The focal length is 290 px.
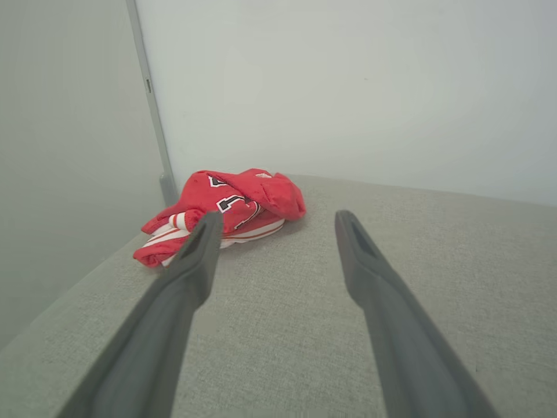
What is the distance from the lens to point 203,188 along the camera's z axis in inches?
12.24

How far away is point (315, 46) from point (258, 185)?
0.44 m

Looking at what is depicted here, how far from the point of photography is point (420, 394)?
52 millimetres

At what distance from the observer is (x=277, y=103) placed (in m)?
0.70

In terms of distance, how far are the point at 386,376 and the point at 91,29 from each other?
0.83m

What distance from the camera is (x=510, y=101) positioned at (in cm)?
51.7

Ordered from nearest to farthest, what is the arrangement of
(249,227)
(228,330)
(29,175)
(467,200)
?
(228,330) < (249,227) < (467,200) < (29,175)

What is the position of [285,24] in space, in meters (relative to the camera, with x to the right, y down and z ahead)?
(0.014, -0.405, 0.606)

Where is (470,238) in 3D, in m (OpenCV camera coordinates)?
(0.229, 0.035, 0.332)

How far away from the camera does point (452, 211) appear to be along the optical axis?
1.292ft

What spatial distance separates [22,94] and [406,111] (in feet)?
2.49

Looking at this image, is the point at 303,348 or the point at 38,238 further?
the point at 38,238

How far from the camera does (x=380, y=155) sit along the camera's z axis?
66.3cm

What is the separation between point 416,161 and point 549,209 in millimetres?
280

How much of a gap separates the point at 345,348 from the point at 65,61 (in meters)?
0.74

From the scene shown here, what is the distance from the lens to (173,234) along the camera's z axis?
31.9 cm

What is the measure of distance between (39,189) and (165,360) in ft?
2.31

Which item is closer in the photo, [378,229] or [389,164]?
[378,229]

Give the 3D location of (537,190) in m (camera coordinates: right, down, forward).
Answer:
(0.548, -0.038, 0.569)

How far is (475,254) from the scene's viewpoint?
305mm

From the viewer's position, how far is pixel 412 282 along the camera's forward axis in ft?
0.91

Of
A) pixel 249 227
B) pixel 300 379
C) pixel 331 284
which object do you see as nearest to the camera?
pixel 300 379

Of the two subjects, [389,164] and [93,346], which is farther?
[389,164]
